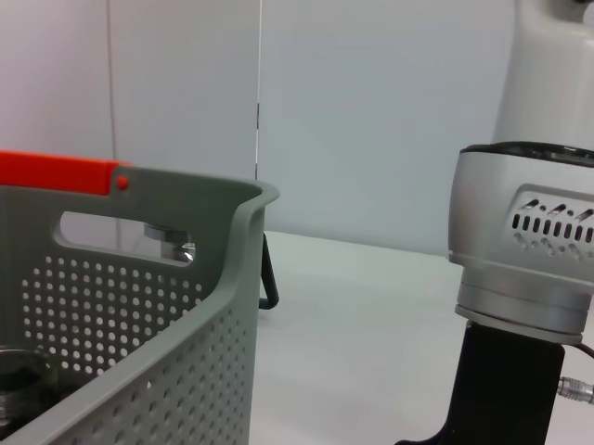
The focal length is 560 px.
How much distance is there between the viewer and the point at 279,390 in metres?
0.465

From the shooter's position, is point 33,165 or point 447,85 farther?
point 447,85

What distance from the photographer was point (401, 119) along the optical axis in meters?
0.836

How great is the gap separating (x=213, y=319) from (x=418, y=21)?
665 millimetres

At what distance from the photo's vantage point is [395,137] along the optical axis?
33.25 inches

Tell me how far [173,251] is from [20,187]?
0.176 m

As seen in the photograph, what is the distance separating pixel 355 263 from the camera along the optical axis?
2.596 feet

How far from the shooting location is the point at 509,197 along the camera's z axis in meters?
0.251

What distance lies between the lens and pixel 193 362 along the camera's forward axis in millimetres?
245

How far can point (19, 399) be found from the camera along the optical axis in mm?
382

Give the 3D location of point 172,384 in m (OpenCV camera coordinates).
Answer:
(-0.048, 0.064, 0.229)

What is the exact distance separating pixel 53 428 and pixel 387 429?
0.311 metres

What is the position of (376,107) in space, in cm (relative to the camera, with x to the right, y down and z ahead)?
(12.7, -17.7, 84.4)

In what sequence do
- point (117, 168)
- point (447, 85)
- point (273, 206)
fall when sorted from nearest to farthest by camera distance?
1. point (117, 168)
2. point (447, 85)
3. point (273, 206)

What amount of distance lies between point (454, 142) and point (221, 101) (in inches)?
14.61

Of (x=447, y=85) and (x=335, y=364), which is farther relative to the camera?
(x=447, y=85)

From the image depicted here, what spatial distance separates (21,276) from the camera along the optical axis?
40.8 centimetres

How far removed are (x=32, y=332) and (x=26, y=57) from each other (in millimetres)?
222

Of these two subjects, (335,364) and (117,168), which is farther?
(335,364)

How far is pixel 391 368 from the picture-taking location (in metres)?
0.510

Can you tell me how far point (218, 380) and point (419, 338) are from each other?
341mm

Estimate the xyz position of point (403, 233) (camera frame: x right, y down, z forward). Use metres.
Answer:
(0.174, 0.011, 0.873)

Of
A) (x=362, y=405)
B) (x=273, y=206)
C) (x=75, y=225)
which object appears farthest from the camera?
(x=273, y=206)
